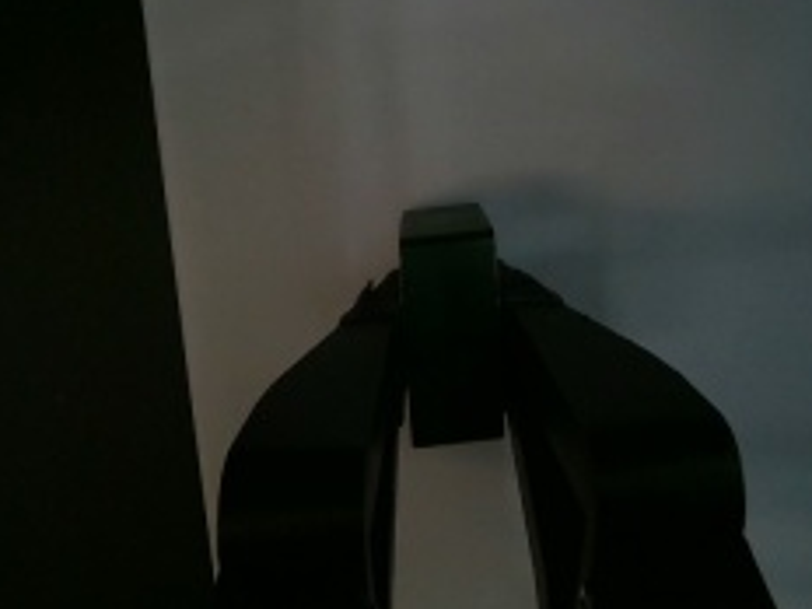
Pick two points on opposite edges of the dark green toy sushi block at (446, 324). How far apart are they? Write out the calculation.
Real size ≈ 2.0 cm
Edges: (404, 326), (499, 323)
Apparent size = √((499 − 404)² + (326 − 323)²) = 95 px
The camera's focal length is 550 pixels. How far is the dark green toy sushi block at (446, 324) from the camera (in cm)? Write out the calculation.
Distance = focal length × real size ÷ apparent size = 550 × 2.0 ÷ 95 = 11.6 cm
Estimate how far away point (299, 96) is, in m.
0.148
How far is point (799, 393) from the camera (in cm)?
14.6
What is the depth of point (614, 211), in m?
0.144
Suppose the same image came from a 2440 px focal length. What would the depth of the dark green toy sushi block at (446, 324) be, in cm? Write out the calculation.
Distance = focal length × real size ÷ apparent size = 2440 × 2.0 ÷ 95 = 51.4 cm
